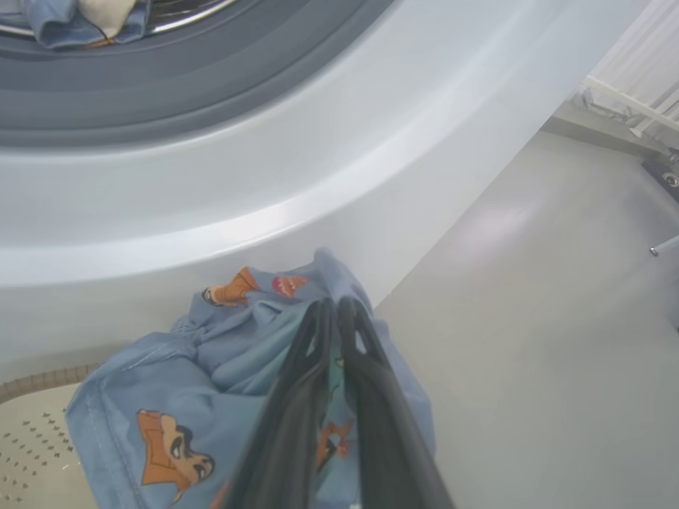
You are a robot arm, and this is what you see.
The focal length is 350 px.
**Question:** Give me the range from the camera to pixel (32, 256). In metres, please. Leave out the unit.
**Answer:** 0.19

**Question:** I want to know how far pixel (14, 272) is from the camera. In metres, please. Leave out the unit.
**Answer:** 0.19

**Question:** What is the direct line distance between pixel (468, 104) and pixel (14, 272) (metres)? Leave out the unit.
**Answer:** 0.27

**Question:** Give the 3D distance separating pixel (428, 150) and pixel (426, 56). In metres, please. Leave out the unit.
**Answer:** 0.06

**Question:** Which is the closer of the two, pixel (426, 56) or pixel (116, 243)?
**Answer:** pixel (426, 56)

